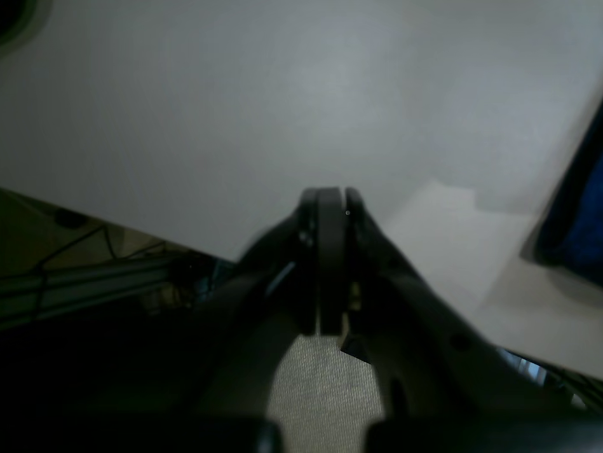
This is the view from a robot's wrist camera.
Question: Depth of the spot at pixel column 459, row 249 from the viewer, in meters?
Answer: 0.150 meters.

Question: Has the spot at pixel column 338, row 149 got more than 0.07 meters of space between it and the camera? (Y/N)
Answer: Y

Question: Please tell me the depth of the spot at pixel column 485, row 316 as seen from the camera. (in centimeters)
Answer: That's 14.6 centimeters.

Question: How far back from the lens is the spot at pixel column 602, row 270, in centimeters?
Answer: It's roughly 13.2 centimeters from the lens.

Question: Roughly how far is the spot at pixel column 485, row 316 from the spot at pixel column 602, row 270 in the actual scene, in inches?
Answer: Roughly 2.0 inches in a straight line.

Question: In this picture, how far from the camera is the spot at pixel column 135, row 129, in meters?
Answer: Approximately 0.194 meters.

